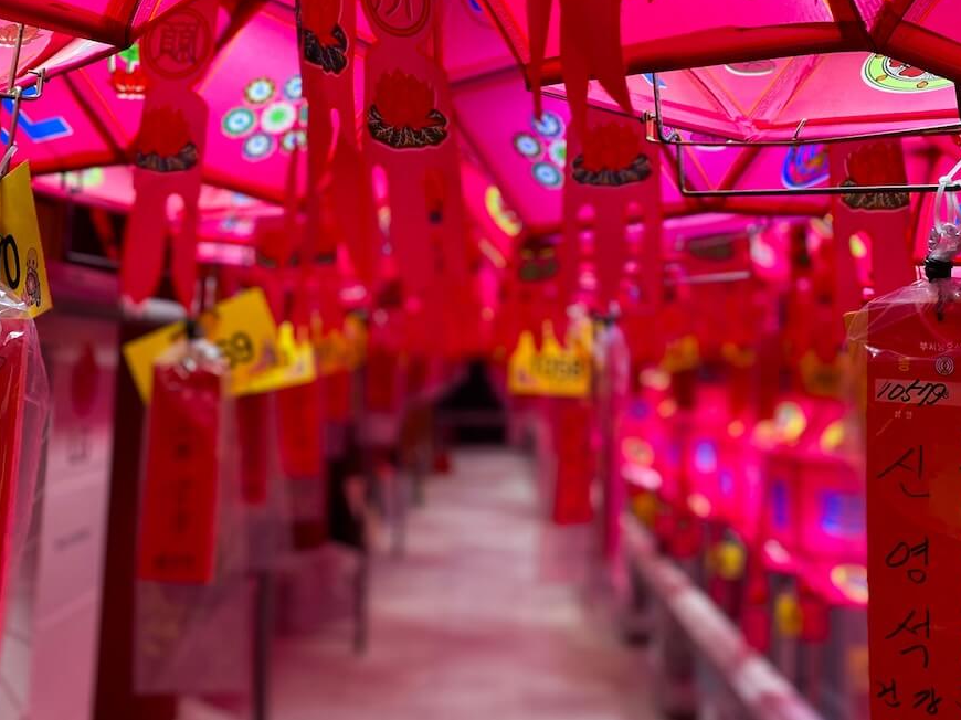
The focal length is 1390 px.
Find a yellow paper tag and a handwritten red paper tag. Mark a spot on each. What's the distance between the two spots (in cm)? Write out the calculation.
Yellow paper tag: pixel (221, 330), depth ≈ 138.0 cm
Handwritten red paper tag: pixel (180, 476), depth ≈ 127.0 cm
Offset across the image ≈ 12.6 cm
Depth offset = 138.0 − 127.0 = 11.0 cm
Total distance = √(offset across the image² + depth offset²) = √(12.6² + 11.0²) = 16.7 cm
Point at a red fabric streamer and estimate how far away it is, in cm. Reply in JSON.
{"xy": [169, 152], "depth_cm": 104.6}
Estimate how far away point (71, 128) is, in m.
1.085
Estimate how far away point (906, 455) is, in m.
0.725
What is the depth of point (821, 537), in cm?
172.0
